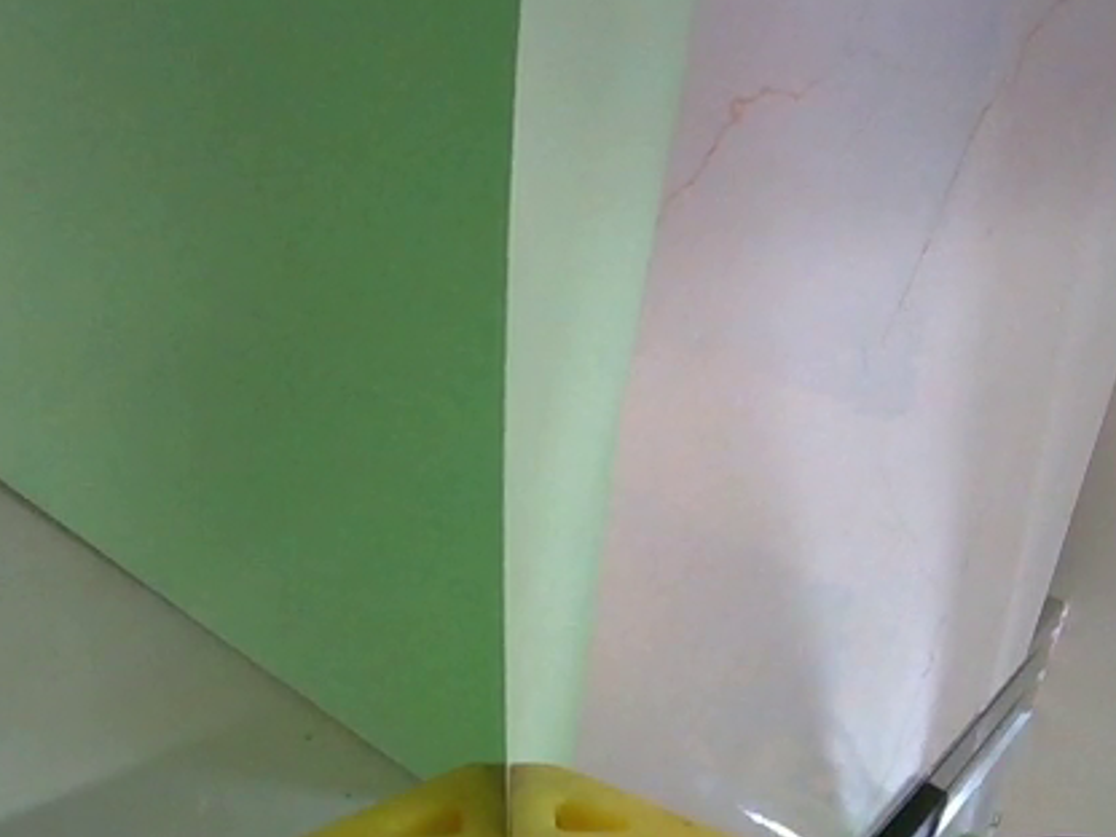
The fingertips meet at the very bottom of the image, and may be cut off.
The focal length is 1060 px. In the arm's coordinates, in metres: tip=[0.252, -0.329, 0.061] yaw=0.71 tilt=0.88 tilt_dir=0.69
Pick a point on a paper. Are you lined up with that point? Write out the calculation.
Paper: at (250, 242)
Spot straight below the gripper: (213, 633)
Error right in the image ≈ -0.007 m, ignoring height (the point only appears right of the landing spot because of the viewpoint)
Error up in the image ≈ 0.051 m
Image right, in the arm's axes = (cos(yaw), sin(yaw)) = (cos(0.71), sin(0.71)) = (0.758, 0.652)
Image up, in the arm's axes = (-sin(yaw), cos(yaw)) = (-0.652, 0.758)
Move = error right × image right + error up × image up = -0.007 × (0.758, 0.652) + 0.051 × (-0.652, 0.758) = (-0.039, 0.034) m
Target = tip + move = (0.252, -0.329) + (-0.039, 0.034) = (0.213, -0.295) m
Distance to move = √((-0.039)² + 0.034²) = 0.052 m
Lined up (within 0.02 m)? 0.052 ≥ 0.02, so no
